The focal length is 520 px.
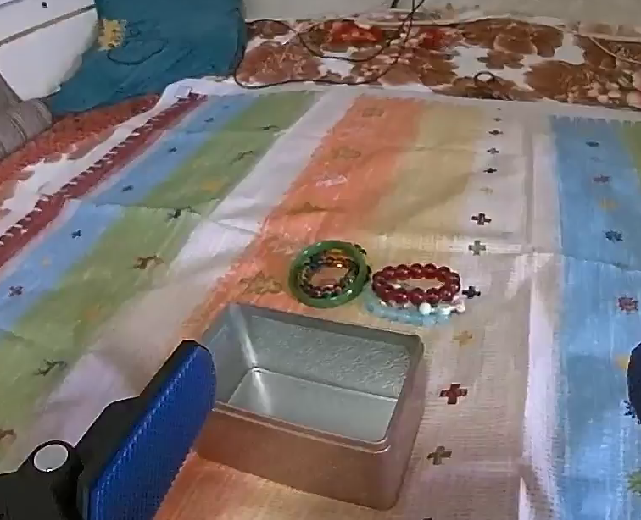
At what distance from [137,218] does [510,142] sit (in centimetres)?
49.8

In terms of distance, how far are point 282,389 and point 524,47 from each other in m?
0.846

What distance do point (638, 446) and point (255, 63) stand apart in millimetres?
982

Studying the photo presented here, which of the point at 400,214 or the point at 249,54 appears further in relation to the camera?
the point at 249,54

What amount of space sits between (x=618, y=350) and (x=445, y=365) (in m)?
0.142

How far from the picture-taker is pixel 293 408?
36.5cm

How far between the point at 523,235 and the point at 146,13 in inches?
40.26

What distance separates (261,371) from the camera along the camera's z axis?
39.7 cm

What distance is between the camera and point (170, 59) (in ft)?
3.249

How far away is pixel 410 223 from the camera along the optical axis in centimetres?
53.5

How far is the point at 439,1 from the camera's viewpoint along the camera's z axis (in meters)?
1.030

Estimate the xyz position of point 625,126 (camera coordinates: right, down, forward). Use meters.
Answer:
(0.468, -0.204, 0.690)

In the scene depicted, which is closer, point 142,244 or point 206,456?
point 206,456

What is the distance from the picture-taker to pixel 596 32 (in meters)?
0.883

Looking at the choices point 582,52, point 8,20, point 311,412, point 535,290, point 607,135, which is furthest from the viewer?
point 8,20

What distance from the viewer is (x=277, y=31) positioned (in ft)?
3.683

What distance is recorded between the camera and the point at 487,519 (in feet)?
0.862

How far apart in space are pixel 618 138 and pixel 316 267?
1.629ft

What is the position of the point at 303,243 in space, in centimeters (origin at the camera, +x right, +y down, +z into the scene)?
(-1.8, -1.7, 53.6)

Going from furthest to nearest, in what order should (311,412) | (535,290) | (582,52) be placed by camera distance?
(582,52) > (535,290) > (311,412)

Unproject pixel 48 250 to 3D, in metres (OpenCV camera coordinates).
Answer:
(-0.330, -0.003, 0.568)

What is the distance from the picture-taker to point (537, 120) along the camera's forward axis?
723mm
